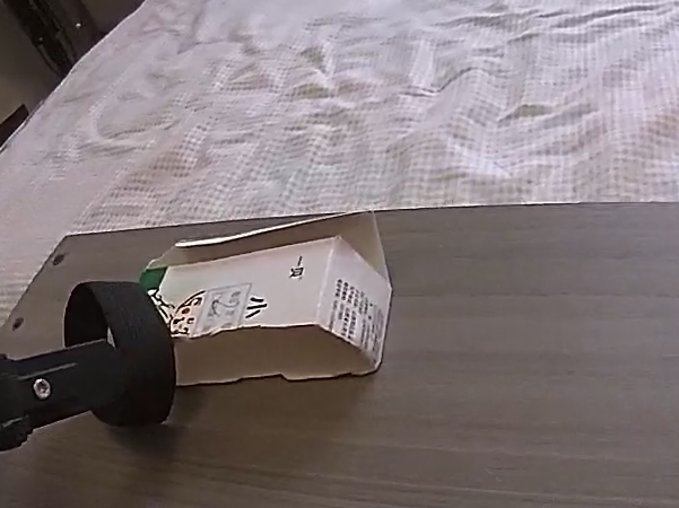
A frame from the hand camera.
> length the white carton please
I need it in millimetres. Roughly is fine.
74
